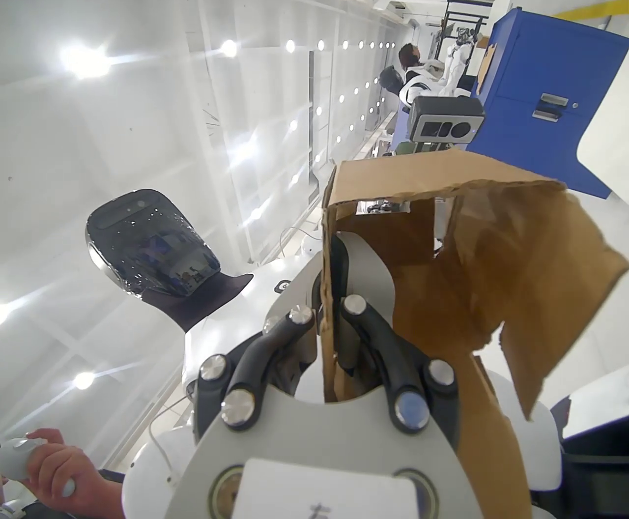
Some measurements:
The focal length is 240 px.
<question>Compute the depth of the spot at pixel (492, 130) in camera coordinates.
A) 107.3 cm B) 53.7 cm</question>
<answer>A</answer>
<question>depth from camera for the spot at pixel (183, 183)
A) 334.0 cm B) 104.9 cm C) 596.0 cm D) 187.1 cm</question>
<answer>A</answer>
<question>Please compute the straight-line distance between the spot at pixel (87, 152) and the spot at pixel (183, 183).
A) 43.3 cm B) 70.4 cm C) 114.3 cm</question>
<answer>C</answer>
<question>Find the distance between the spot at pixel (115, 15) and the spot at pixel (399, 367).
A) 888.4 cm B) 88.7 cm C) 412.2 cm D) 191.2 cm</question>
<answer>C</answer>
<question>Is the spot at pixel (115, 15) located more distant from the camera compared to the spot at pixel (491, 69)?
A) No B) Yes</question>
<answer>B</answer>
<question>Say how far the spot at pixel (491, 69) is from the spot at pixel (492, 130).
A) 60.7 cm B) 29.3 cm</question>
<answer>B</answer>
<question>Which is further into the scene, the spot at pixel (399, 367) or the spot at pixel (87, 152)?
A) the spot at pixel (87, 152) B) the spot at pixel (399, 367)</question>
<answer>A</answer>
